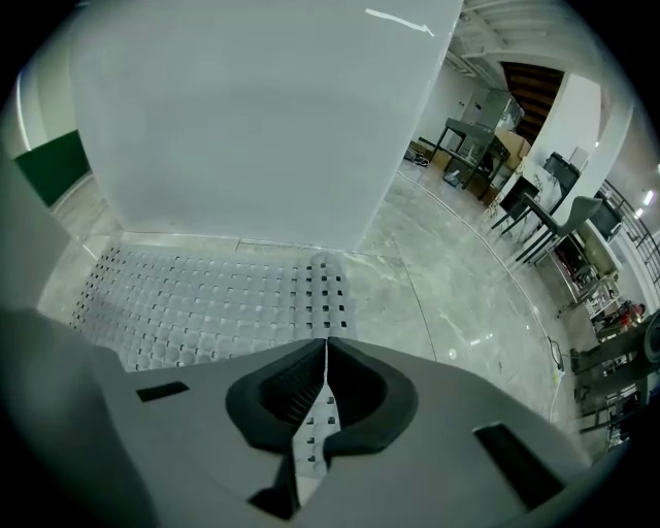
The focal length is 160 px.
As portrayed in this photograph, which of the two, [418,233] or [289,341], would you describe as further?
[418,233]

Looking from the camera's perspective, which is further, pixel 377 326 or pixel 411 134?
pixel 377 326

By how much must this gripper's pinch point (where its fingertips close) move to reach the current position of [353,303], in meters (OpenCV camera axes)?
(0.055, 0.025, 0.169)

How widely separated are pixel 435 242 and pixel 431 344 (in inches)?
14.47

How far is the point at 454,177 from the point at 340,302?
84.88 inches

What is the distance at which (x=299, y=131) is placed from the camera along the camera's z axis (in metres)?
0.165

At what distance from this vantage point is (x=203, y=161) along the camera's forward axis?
176mm

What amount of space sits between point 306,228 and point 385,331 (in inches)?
9.57

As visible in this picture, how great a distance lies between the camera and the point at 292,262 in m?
0.304

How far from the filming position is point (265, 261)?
0.293 m

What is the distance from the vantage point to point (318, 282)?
28.9 cm

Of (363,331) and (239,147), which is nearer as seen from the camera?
(239,147)

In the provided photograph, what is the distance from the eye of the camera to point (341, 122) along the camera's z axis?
157 mm

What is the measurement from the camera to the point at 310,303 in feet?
0.851

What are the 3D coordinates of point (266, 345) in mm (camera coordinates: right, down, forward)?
(-89, 126, 204)

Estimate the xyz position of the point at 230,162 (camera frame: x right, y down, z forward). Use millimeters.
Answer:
(-143, -147, 187)

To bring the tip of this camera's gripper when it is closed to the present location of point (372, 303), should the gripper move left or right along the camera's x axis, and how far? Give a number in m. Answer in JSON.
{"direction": "right", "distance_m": 0.095}

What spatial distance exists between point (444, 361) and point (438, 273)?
236 millimetres

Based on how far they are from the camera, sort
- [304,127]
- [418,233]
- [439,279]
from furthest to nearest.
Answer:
[418,233], [439,279], [304,127]

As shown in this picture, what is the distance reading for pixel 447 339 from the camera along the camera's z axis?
0.261 metres

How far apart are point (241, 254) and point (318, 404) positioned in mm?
292

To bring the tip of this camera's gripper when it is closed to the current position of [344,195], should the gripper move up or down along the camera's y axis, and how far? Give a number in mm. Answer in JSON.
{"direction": "up", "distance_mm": 162}

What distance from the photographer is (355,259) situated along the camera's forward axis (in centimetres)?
34.6

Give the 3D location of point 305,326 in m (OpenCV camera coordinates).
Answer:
(-0.033, 0.104, 0.234)

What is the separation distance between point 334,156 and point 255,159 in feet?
0.375

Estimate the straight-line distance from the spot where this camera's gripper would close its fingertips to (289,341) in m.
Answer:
0.138

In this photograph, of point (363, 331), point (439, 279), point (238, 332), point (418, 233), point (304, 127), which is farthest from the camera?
point (418, 233)
